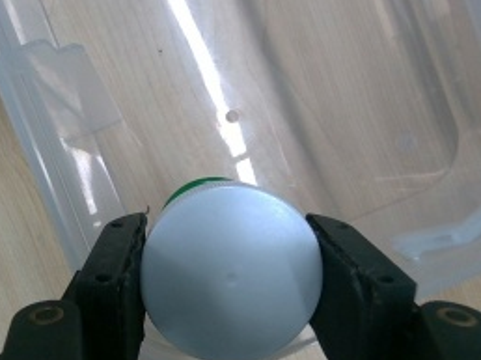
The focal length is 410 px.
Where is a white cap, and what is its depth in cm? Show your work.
Location: (232, 258)
Opposite edges: (142, 273), (321, 273)
Size in pixels = 321 − 142 = 179 px
Actual size ≈ 3.7 cm
Depth = focal length × actual size ÷ size in pixels = 410 × 3.7 ÷ 179 = 8.5 cm
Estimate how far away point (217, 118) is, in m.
0.204
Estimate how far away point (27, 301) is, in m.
0.205
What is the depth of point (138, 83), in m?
0.202
